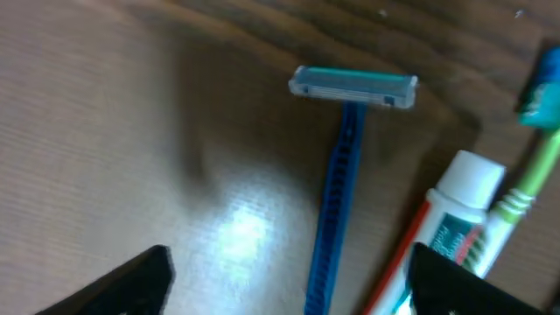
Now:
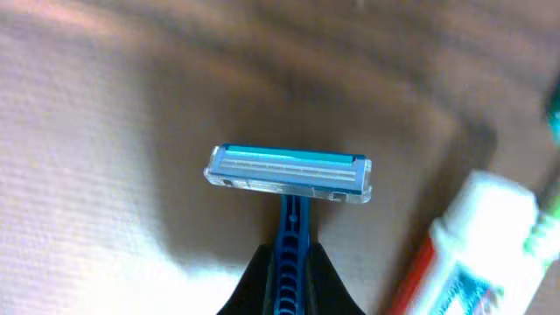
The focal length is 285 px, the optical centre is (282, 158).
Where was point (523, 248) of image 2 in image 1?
[497, 213]
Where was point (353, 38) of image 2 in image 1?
[381, 45]
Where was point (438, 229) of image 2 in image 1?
[432, 191]
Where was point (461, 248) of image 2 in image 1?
[448, 201]
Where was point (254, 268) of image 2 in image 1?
on the gripper
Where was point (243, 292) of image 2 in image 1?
on the gripper
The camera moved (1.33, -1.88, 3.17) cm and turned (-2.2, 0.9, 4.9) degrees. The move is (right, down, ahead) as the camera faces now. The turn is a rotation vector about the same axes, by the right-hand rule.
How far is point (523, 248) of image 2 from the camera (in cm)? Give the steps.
Match in image 1: (497, 213)
Lens distortion: small
Corrected for the turn = (497, 213) rotated by (2.2, -0.9, -4.9) degrees = (492, 183)
Shift in y = 183 - 248 = -65 px
Pixels from centre = 183 - 158 = 25 px
Depth = (focal length * move down - pixels from centre * move ahead) / shift = (285 * (-1.88) - 25 * 3.17) / (-65) = (-535.8 - 79.25) / (-65) = -615.05 / (-65) = 9.5 cm
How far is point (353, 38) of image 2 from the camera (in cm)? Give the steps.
Match in image 1: (381, 45)
Lens distortion: small
Corrected for the turn = (381, 45) rotated by (2.2, -0.9, -4.9) degrees = (367, 25)
Shift in x = 367 - 353 = 14 px
Pixels from centre = 367 - 282 = 85 px
Depth = (focal length * move right - pixels from centre * move ahead) / shift = (285 * 1.33 - 85 * 3.17) / 14 = (379.05 - 269.45) / 14 = 109.6 / 14 = 7.8 cm
